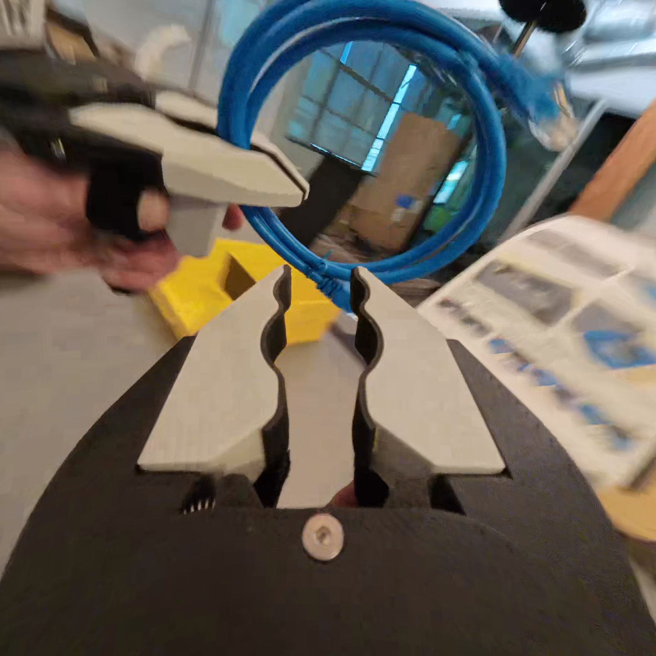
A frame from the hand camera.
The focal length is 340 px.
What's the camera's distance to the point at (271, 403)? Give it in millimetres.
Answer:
76
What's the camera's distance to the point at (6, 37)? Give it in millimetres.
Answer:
139
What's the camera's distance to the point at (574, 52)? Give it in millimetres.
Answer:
2773
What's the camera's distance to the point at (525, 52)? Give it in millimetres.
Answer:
2933
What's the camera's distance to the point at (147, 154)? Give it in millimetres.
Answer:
122
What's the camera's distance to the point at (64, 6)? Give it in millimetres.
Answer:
3177
